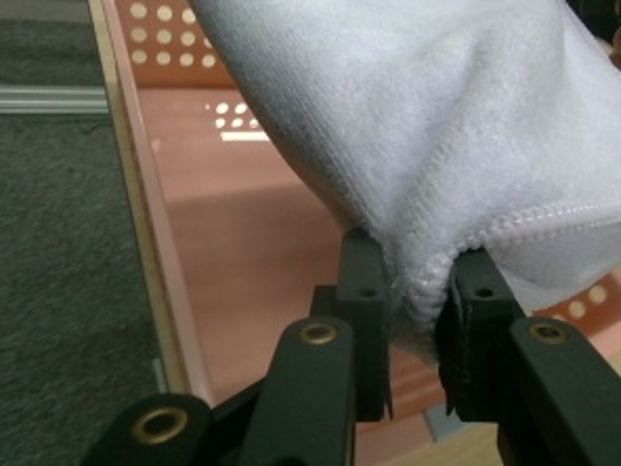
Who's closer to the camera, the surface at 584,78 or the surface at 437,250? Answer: Between the surface at 584,78 and the surface at 437,250, the one that comes first in depth is the surface at 437,250.
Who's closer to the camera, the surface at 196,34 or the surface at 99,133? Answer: Between the surface at 196,34 and the surface at 99,133, the one that comes first in depth is the surface at 196,34.
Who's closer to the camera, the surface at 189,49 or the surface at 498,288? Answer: Between the surface at 189,49 and the surface at 498,288, the one that comes first in depth is the surface at 498,288.
